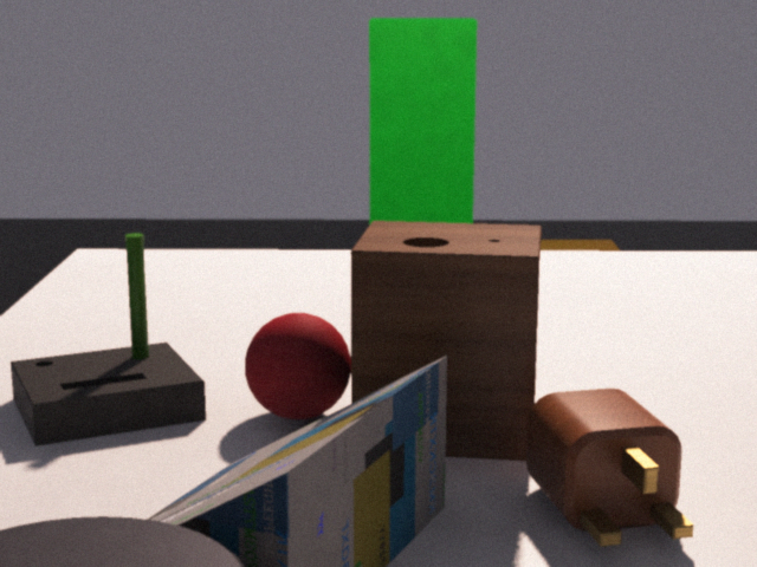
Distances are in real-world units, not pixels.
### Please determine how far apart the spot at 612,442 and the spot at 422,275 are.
8.8 centimetres

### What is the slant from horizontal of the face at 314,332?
36 degrees

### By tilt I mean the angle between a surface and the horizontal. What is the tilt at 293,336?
39 degrees

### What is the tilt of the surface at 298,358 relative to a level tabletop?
64 degrees

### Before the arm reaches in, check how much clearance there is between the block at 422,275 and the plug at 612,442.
1.8 centimetres

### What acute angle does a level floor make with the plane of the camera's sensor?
75 degrees

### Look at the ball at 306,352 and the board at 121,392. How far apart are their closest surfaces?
1.5 centimetres

